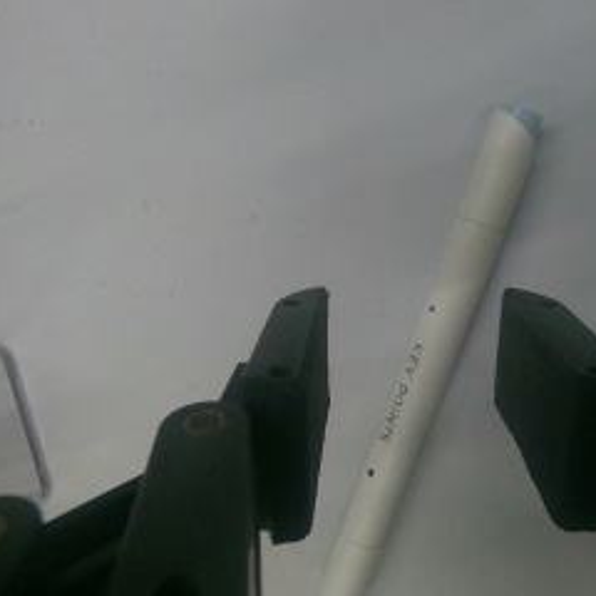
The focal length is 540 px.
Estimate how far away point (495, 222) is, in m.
0.128
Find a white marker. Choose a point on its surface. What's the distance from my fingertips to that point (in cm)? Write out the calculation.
Where the fingertips would meet: at (397, 329), depth ≈ 11.2 cm
White marker: at (507, 155), depth ≈ 12.4 cm
Forward = object depth - fingertip depth = 12.4 - 11.2 = 1.2 cm
Right of the fingertips ≈ 2.6 cm
Down from the fingertips ≈ -3.9 cm
Straight-line distance = √(forward² + right² + down²) = √(1.2² + 2.6² + (-3.9)²) = 4.8 cm
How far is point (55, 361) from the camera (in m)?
0.188
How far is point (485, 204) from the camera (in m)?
0.126
